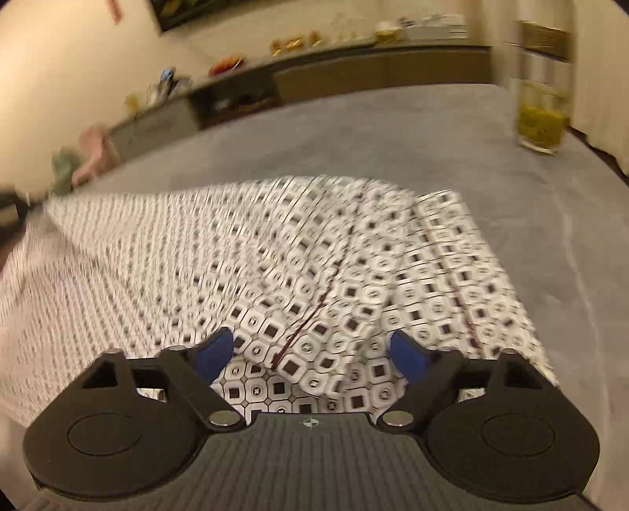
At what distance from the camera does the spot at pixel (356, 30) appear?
49.7 inches.

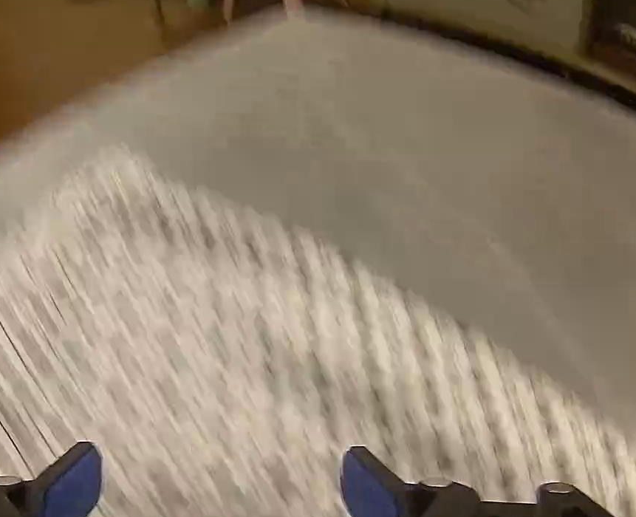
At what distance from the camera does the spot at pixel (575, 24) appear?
48.1 inches.

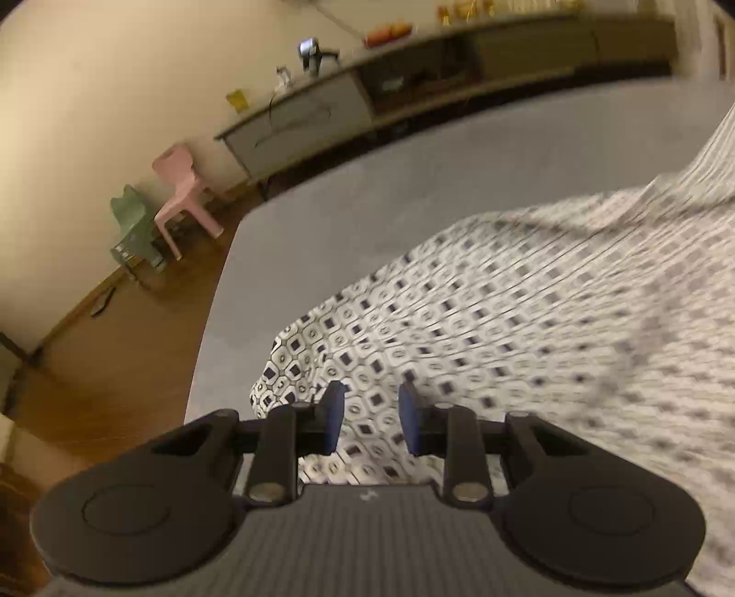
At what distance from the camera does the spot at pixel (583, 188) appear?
9.7 inches.

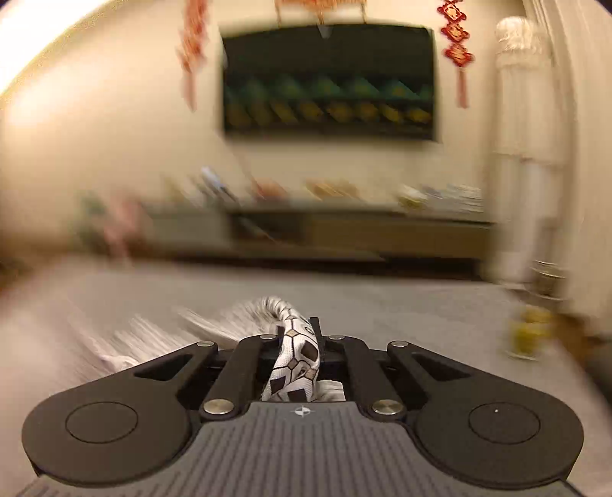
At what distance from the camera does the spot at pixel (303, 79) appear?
58.0 inches.

